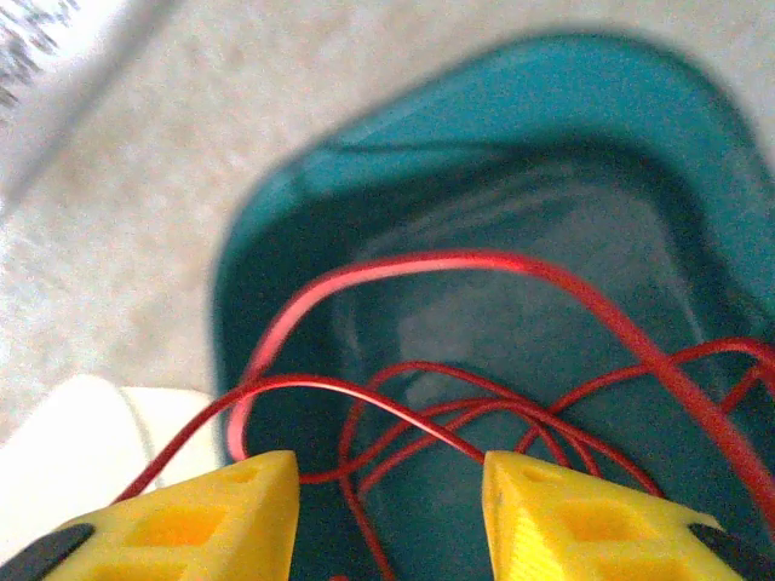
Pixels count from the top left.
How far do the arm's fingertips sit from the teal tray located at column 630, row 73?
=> The teal tray located at column 630, row 73 sits 10.9 cm from the gripper's fingertips.
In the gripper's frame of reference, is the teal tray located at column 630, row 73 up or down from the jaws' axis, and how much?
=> The up/down offset of the teal tray located at column 630, row 73 from the tool axis, in gripper coordinates, is 7.1 cm up.
